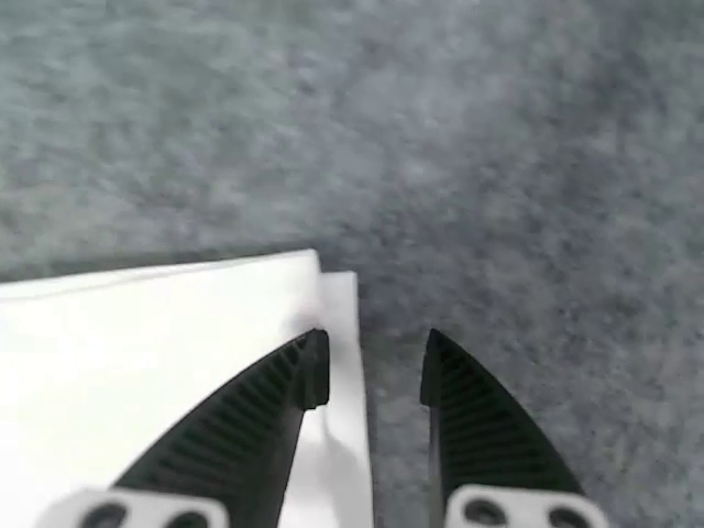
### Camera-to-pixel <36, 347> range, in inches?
4.9 in

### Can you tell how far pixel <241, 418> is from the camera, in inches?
3.8 in

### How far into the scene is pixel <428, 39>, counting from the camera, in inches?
4.5 in

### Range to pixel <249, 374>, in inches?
4.2 in

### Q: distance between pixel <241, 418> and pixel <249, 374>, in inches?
0.5 in

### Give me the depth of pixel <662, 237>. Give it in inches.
5.0 in

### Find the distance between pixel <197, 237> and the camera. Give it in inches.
4.8 in

